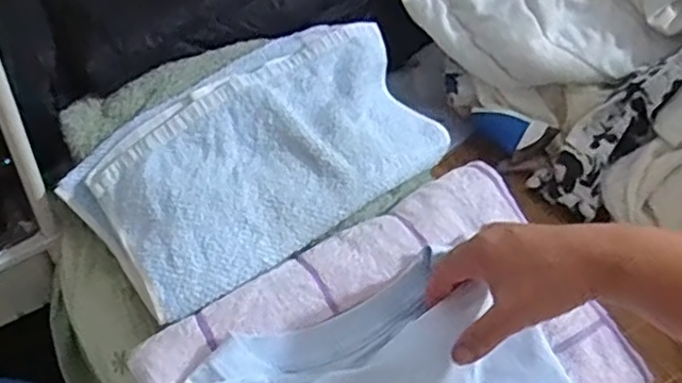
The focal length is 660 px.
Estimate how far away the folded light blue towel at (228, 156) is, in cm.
57.3
